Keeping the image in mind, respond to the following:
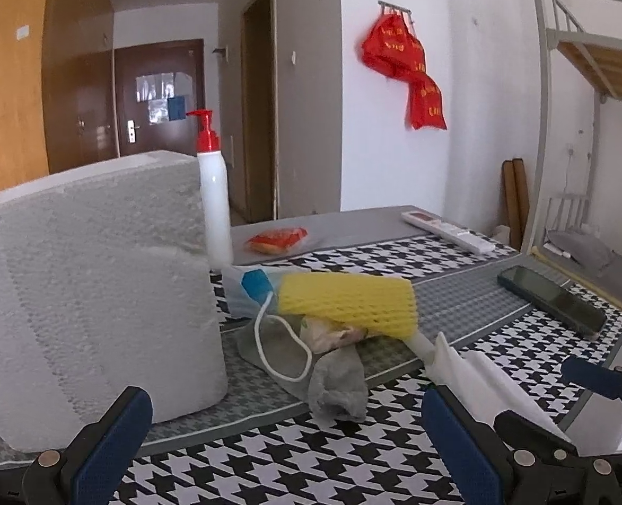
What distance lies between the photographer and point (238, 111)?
2779 millimetres

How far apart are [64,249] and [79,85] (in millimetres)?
2110

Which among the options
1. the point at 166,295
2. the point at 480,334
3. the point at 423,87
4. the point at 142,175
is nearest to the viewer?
the point at 142,175

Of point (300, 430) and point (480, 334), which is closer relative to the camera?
point (300, 430)

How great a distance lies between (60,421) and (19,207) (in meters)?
0.133

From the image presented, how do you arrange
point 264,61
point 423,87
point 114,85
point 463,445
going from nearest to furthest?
point 463,445
point 423,87
point 264,61
point 114,85

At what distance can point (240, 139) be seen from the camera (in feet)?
9.288

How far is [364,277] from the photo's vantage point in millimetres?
270

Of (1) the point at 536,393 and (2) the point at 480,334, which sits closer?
(1) the point at 536,393

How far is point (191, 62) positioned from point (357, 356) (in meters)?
3.918

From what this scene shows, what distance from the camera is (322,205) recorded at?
5.544 feet

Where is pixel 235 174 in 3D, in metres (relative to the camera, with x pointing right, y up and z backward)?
(-0.751, 0.806, -3.183)

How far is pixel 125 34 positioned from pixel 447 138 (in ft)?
11.408

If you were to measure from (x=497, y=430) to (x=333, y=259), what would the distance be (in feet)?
1.047

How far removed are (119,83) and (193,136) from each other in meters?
1.131

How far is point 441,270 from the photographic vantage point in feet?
1.360

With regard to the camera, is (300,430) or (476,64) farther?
(476,64)

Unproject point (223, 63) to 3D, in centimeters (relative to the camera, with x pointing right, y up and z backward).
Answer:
(-88.4, 207.8, -301.6)

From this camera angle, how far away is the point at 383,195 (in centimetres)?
161.1

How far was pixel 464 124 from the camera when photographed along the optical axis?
1695mm

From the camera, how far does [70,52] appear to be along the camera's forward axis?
1.167 meters

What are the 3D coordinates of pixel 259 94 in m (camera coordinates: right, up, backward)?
(-0.416, 1.376, -2.553)

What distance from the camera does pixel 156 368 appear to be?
16.5cm
